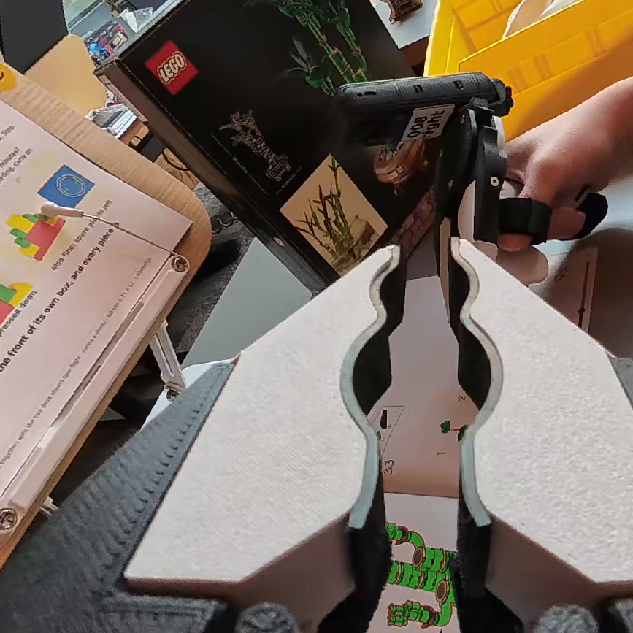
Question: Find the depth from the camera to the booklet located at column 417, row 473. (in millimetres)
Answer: 367 millimetres

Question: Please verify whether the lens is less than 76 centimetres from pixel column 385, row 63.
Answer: yes

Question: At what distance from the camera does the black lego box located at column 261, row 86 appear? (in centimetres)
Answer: 44.1 centimetres

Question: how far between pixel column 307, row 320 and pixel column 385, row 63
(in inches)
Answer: 17.4 inches

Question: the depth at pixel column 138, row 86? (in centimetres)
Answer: 40.5 centimetres

